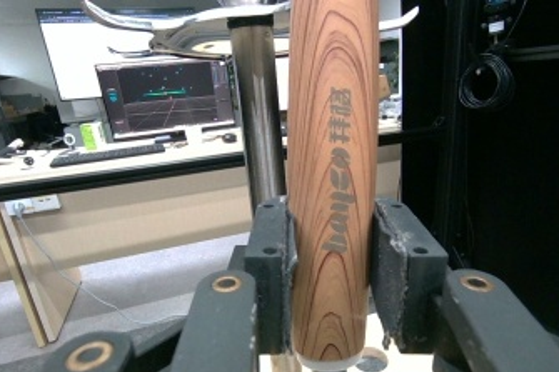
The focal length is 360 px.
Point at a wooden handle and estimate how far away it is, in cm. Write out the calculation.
Location: (334, 167)
Opposite edges: (287, 185), (374, 185)
Apparent span = 374 − 287 = 87 px
Real span ≈ 2.3 cm
Distance = focal length × real span ÷ apparent span = 360 × 2.3 ÷ 87 = 9.5 cm
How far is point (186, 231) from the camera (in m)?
1.687
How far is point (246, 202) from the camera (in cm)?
173.9
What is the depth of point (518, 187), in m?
1.218
